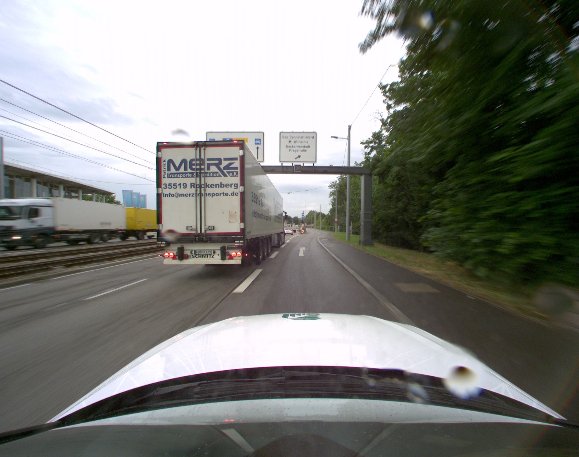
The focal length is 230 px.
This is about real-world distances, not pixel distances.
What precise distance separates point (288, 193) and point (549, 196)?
4954 cm

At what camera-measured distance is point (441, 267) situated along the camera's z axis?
7710mm

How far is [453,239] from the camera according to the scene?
606cm

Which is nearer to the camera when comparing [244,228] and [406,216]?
[244,228]

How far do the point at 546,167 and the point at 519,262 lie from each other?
5.90 feet

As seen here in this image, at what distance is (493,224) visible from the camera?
4719 mm

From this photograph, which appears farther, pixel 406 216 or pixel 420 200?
pixel 406 216

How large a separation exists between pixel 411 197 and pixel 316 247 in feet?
22.6

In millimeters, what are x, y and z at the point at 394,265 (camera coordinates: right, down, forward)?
(3736, 1298, 8042)

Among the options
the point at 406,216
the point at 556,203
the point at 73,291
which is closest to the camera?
the point at 556,203

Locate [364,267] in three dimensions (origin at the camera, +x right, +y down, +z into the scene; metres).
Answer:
(2.61, 1.33, 7.82)

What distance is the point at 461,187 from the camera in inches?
259

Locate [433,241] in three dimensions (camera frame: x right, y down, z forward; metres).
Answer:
(4.51, 0.40, 7.00)

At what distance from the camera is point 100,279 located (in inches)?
283

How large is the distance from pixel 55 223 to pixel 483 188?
1061 inches

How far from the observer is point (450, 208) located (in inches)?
208

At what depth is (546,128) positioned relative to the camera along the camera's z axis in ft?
9.79

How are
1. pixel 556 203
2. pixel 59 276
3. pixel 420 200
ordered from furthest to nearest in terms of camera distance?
pixel 420 200
pixel 59 276
pixel 556 203

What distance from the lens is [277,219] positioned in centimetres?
1556

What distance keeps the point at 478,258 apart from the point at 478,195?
1477 mm

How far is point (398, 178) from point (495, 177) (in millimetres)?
10790

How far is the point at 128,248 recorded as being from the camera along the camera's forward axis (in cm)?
1636
